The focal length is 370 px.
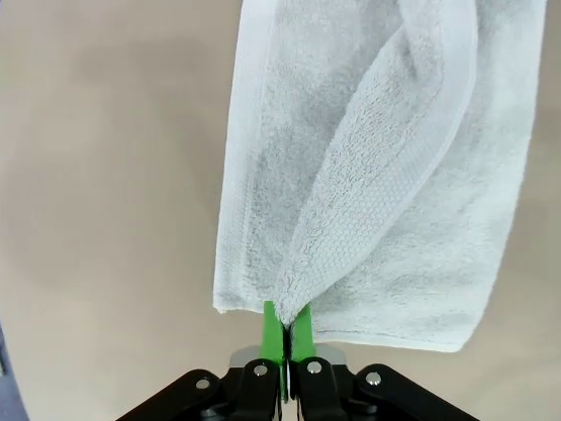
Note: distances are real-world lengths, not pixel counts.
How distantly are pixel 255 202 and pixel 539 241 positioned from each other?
0.614 feet

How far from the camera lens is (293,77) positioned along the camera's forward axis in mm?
193

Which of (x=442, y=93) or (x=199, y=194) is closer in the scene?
(x=442, y=93)

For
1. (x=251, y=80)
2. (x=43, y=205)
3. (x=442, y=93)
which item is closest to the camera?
(x=442, y=93)

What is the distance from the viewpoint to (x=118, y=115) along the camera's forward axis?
8.09 inches

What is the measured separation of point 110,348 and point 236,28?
238 millimetres

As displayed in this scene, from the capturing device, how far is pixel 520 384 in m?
0.226

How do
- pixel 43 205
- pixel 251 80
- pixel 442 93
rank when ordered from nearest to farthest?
pixel 442 93
pixel 251 80
pixel 43 205

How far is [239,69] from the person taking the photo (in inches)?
7.64

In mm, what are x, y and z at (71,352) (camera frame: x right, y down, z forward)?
(-172, 114, 251)

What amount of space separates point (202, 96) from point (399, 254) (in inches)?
5.76

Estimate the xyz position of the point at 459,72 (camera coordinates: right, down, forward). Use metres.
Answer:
(0.093, -0.074, 0.169)

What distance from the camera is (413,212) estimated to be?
0.661 feet

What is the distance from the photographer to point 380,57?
0.570ft

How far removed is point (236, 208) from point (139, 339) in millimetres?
123

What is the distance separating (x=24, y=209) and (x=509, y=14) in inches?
13.89

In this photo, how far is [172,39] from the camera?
0.634 feet

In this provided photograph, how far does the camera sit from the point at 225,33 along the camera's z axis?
191 mm

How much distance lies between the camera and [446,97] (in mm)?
169

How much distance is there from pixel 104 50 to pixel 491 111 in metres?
0.237

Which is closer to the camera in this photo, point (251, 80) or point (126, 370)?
point (251, 80)

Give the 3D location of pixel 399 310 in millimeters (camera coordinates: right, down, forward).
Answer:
(75, 63, 219)

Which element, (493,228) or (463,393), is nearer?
(493,228)
